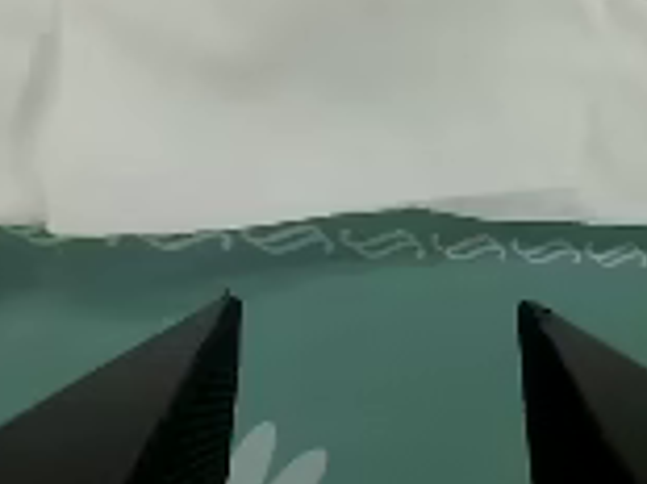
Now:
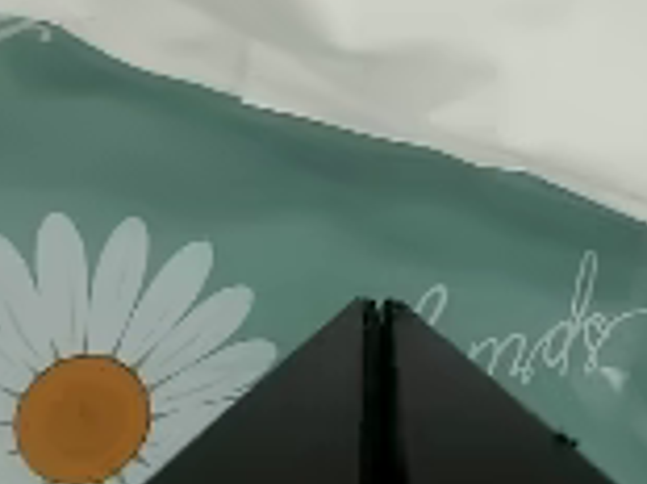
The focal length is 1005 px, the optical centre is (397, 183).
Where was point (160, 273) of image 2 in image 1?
[284, 475]
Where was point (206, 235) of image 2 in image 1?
[328, 443]
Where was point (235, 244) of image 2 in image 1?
[351, 452]
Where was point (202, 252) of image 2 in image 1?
[322, 458]
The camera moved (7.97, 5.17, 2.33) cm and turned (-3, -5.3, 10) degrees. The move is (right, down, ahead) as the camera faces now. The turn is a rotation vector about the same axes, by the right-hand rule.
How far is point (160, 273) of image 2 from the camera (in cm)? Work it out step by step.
Match in image 1: (284, 475)
Lens distortion: small
Without the rotation = (284, 475) rotated by (3, 5.3, -10) degrees = (425, 425)
Parallax in x = 425 − 160 = 265 px
Pixels from centre = 425 − 397 = 28 px
Depth = (focal length × move right − pixels from centre × move ahead) / parallax = (1005 × 7.97 − 28 × 2.33) / 265 = (8009.85 − 65.24) / 265 = 7944.61 / 265 = 30.0 cm
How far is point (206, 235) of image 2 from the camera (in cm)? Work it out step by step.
Match in image 1: (328, 443)
Lens distortion: small
Without the rotation = (328, 443) rotated by (3, 5.3, -10) degrees = (462, 388)
Parallax in x = 462 − 206 = 256 px
Pixels from centre = 462 − 397 = 65 px
Depth = (focal length × move right − pixels from centre × move ahead) / parallax = (1005 × 7.97 − 65 × 2.33) / 256 = (8009.85 − 151.45) / 256 = 7858.4 / 256 = 30.7 cm
